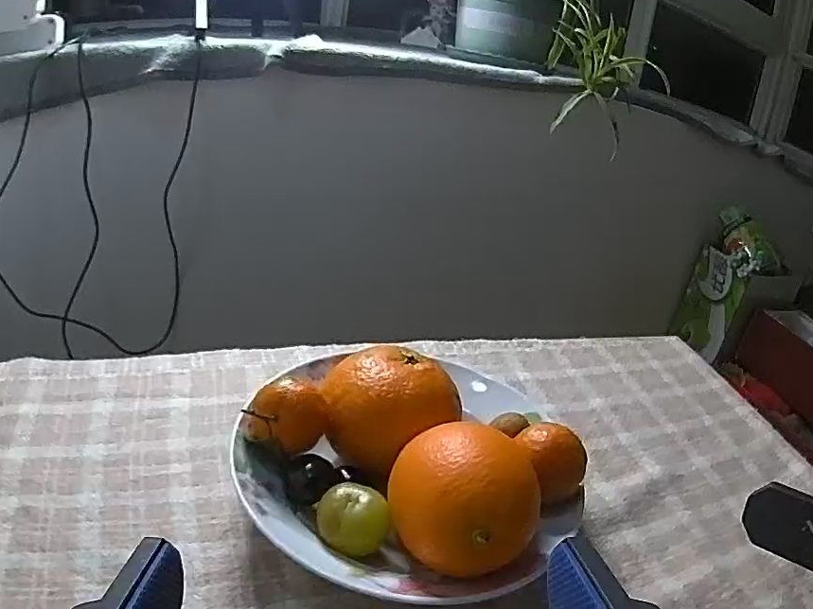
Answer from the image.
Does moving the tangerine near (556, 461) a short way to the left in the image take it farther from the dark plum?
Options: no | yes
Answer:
no
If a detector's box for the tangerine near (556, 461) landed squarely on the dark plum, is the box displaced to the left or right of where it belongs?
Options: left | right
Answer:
left
